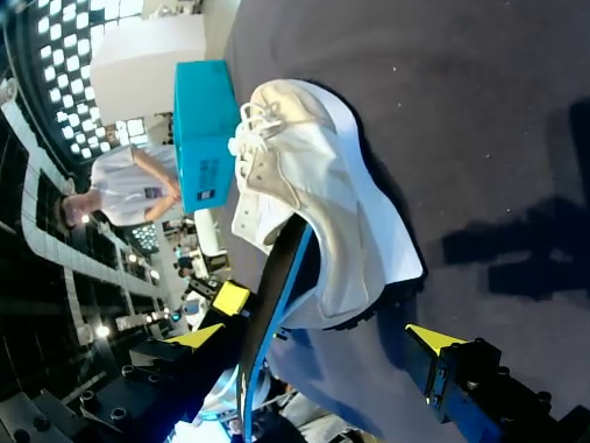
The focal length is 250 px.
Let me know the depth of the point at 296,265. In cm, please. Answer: 16.4cm.
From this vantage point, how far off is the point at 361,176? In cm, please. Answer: 20.2cm.
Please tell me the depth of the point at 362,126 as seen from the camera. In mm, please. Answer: 213mm.
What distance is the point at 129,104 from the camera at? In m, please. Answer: 4.559m.
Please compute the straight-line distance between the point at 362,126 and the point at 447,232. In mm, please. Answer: 123mm.
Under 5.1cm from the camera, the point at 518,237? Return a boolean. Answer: False
